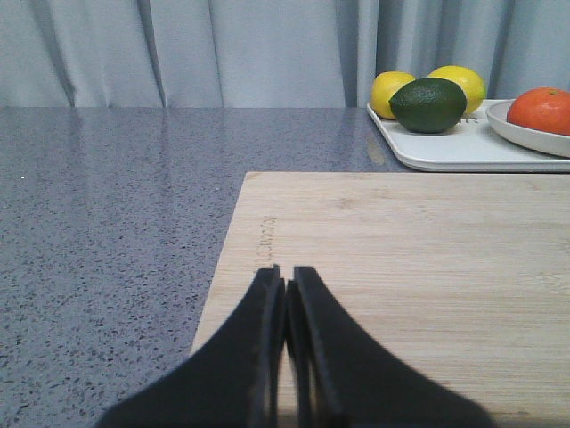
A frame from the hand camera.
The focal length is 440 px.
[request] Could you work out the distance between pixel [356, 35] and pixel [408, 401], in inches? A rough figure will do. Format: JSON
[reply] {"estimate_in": 25}
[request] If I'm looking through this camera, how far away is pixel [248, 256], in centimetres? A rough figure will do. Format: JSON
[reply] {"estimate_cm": 26}
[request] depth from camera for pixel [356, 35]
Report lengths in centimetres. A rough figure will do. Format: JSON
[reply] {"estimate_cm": 64}
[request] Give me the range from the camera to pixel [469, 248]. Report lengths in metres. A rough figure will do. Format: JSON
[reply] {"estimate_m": 0.27}
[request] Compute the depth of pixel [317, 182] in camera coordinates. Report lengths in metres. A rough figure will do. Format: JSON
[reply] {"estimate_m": 0.36}
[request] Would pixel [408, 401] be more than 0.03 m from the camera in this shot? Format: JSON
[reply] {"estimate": true}
